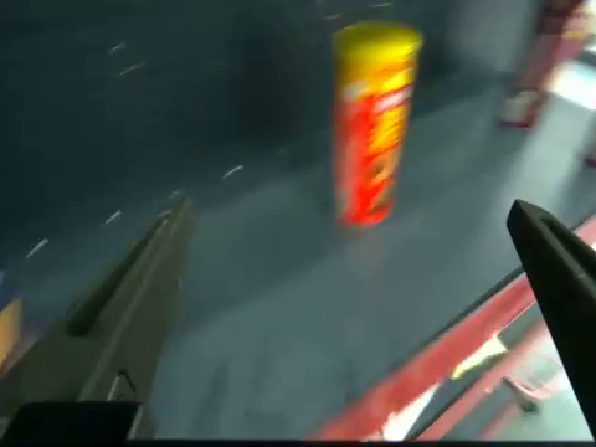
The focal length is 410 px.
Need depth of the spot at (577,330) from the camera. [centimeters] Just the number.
9.0

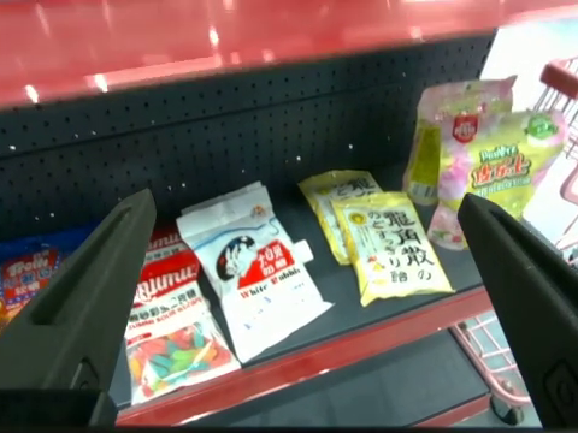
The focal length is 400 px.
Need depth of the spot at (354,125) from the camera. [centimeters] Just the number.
65.3

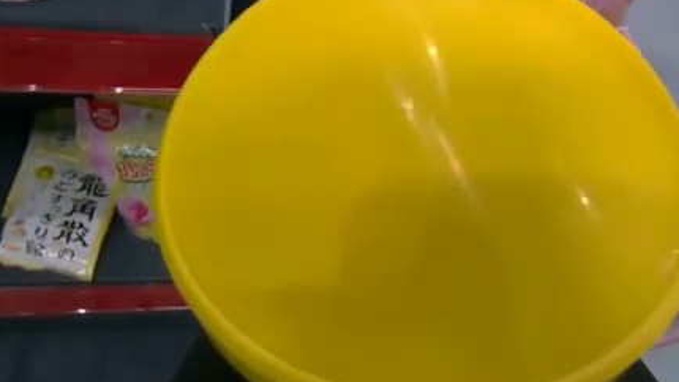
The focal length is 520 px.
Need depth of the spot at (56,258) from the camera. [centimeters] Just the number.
66.0

